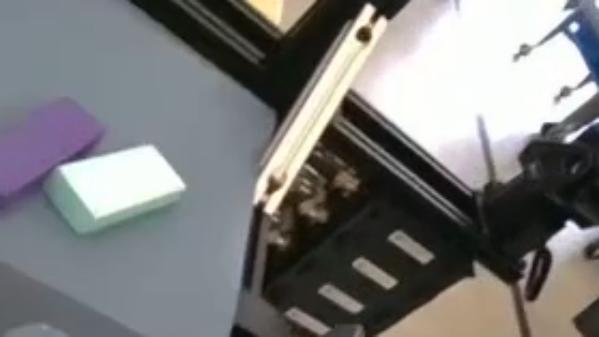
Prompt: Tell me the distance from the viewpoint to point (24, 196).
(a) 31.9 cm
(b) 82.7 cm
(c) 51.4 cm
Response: a

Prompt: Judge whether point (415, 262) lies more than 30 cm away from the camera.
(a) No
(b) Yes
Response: b

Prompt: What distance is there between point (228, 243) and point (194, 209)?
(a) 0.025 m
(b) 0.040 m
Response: a

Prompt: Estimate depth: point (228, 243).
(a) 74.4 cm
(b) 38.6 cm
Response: b

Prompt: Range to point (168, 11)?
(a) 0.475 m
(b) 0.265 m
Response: a

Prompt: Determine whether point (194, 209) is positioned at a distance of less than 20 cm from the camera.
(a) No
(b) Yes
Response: a

